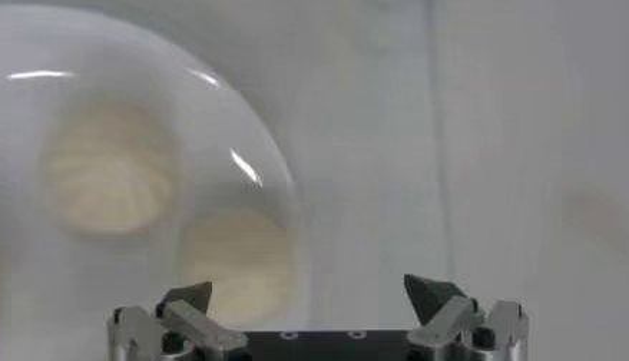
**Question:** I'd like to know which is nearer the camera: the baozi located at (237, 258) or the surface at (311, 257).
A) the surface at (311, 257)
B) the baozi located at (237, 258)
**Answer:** B

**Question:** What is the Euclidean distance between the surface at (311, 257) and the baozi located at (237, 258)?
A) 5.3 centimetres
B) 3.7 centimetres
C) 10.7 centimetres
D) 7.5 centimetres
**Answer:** D

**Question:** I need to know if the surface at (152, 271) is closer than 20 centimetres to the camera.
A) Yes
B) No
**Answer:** B

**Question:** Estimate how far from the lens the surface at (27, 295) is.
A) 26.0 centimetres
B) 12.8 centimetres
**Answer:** A

